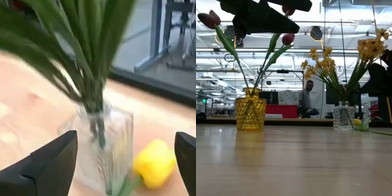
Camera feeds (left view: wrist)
### what's the real distance the spot at <141, 18> to the spot at <13, 104>
Answer in feet. Use a full sentence.
In the real scene, the spot at <141, 18> and the spot at <13, 104> are separated by 12.2 feet, point to point.

### I want to know how far the yellow tulip at pixel <155, 163> is from the camera. Answer in feet. Use a full sentence.
Measured from the camera, the yellow tulip at pixel <155, 163> is 0.6 feet away.

### Estimate the camera's range to the spot at <187, 20>. Answer in feet. Use a full sentence.
The spot at <187, 20> sits 8.0 feet from the camera.

### At what distance from the camera does the spot at <149, 16> appear? Answer in feet. Use a full sentence.
The range from the camera to the spot at <149, 16> is 12.0 feet.

### distance from camera to the spot at <144, 65>? Answer in feet. Use a full sentence.
Looking through the camera, the spot at <144, 65> is about 7.2 feet away.

